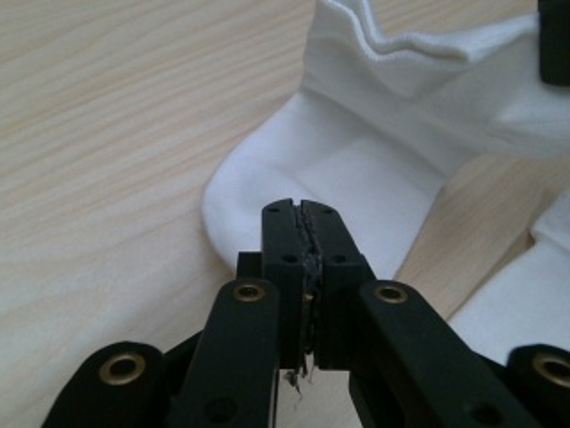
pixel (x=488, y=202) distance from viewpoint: 18.3 cm
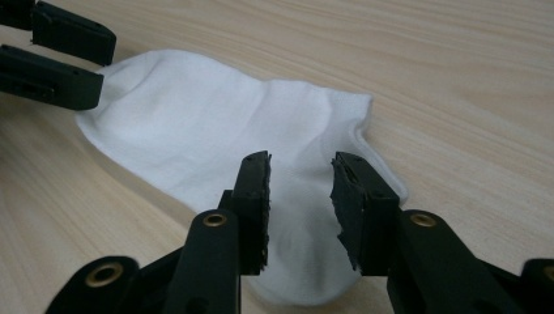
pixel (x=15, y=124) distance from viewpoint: 18.6 cm
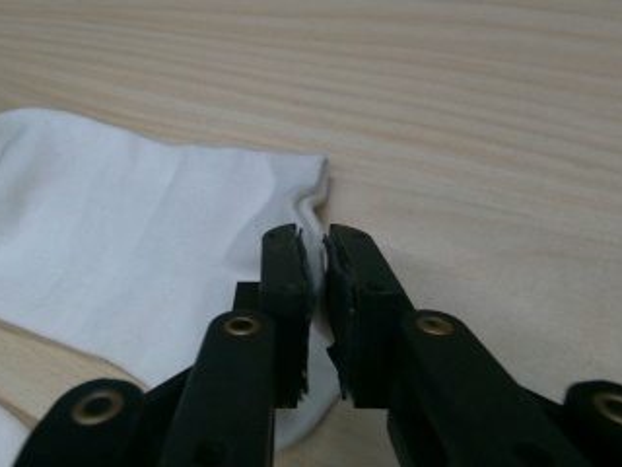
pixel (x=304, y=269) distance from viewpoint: 8.6 cm
